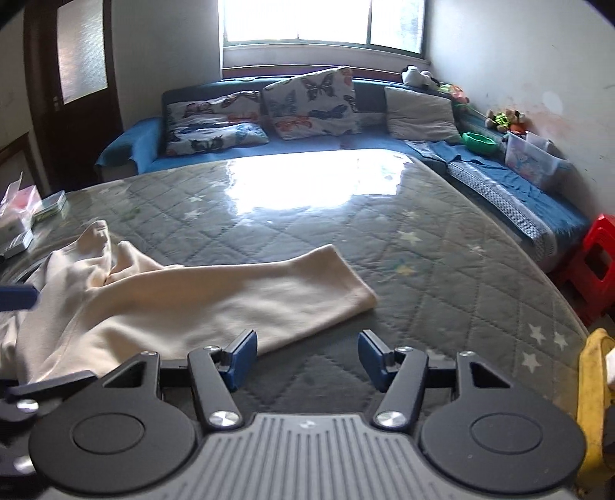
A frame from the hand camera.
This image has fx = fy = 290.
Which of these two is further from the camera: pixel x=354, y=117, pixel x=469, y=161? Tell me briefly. It's pixel x=354, y=117.
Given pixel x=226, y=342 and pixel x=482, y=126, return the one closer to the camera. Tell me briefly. Should be pixel x=226, y=342.
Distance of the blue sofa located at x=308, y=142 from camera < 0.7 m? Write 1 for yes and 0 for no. 0
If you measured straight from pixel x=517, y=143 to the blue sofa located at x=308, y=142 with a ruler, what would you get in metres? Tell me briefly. About 1.41 m, straight-line.
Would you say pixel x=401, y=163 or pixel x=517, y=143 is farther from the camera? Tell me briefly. Pixel x=517, y=143, I'd say.
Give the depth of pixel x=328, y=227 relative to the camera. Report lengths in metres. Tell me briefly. Maybe 0.33 m.
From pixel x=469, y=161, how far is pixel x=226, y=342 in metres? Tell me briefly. Roughly 1.82 m.
